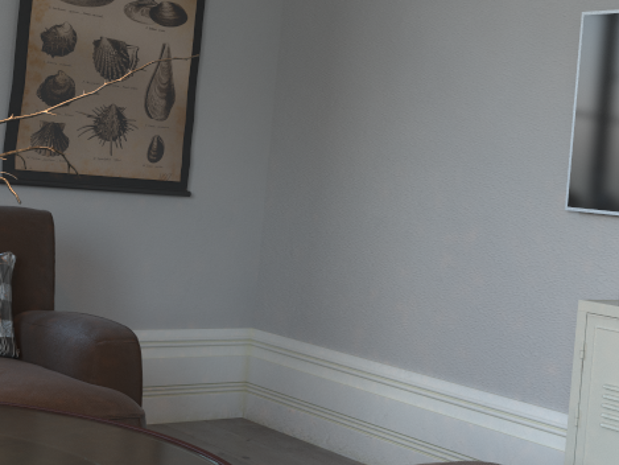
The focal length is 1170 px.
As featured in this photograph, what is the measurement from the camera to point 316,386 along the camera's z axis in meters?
4.45

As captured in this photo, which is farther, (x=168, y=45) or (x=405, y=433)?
(x=168, y=45)

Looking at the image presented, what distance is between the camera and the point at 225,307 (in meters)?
4.75

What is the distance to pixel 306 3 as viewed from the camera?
4.65 metres

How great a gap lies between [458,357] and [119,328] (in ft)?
4.13

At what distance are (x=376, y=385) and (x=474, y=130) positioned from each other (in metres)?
0.99

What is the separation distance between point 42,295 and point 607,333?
168cm

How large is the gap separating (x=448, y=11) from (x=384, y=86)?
1.30ft

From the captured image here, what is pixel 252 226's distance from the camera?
4.80 metres

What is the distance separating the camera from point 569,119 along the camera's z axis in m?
3.60

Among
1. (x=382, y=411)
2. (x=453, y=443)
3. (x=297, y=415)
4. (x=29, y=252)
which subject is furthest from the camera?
(x=297, y=415)

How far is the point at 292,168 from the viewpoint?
468cm

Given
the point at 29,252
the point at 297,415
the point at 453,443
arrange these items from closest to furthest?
the point at 29,252 → the point at 453,443 → the point at 297,415

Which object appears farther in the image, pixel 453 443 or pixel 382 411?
pixel 382 411

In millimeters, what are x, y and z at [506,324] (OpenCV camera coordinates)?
(631, 292, 3783)

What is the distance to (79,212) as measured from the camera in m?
4.30

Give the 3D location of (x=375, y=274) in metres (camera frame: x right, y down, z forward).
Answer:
(0.24, 0.15, 4.28)

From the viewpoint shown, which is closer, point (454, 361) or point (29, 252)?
point (29, 252)

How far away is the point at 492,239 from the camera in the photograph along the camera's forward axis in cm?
384

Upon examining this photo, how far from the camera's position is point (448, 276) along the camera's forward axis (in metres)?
3.99

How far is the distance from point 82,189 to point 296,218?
0.87m

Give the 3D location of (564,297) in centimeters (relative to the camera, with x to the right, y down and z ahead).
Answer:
(78, 20, 360)

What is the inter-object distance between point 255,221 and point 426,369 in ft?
3.61
